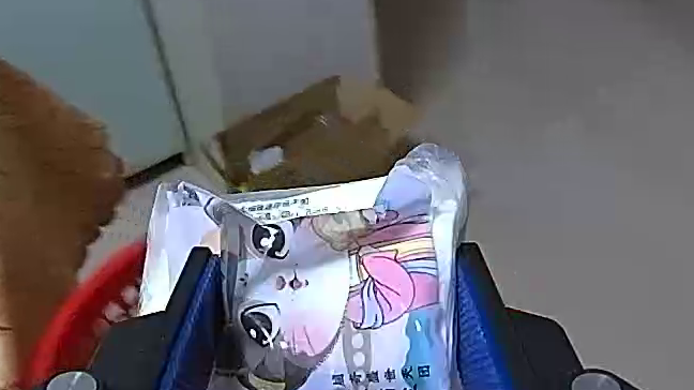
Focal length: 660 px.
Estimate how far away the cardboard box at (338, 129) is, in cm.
114.3
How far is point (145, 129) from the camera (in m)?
1.340
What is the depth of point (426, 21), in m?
1.875
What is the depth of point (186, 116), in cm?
132.6
